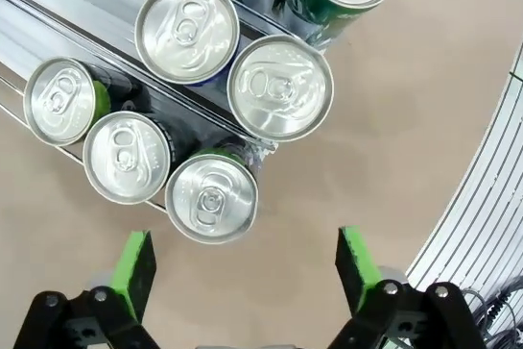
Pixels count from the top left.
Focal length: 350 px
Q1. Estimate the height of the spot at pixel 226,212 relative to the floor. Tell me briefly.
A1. Its height is 12.4 cm.

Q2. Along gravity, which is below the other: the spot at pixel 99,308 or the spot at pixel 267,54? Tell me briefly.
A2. It's the spot at pixel 267,54.

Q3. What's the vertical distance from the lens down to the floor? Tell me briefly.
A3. It's 30.7 cm up.

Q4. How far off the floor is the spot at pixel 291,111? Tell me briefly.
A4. It's 14.2 cm up.

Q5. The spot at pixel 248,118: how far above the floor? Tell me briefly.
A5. It's 14.3 cm up.

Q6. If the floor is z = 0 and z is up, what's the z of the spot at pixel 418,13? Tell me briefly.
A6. It's 0.0 cm up.

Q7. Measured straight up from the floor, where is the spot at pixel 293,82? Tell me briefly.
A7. It's 14.2 cm up.

